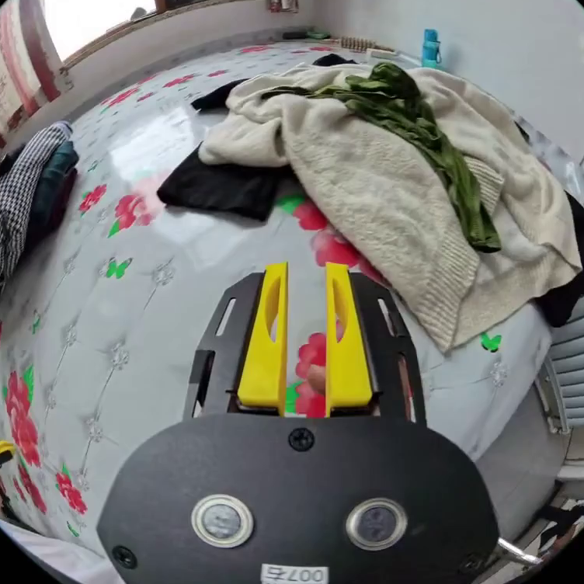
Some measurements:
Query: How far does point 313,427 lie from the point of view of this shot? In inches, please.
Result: 2.0 inches.
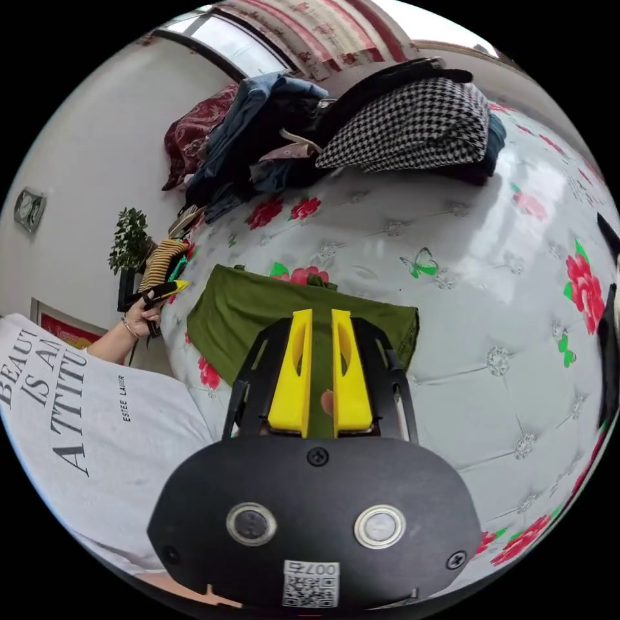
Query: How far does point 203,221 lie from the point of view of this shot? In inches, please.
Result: 31.6 inches.
